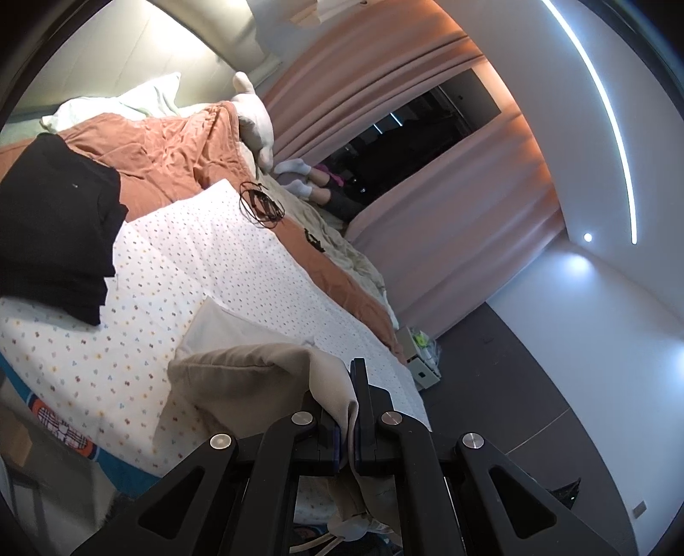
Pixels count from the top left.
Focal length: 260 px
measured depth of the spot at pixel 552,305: 1.76 m
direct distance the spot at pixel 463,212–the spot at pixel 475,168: 0.38 m
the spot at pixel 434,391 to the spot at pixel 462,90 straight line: 2.81 m
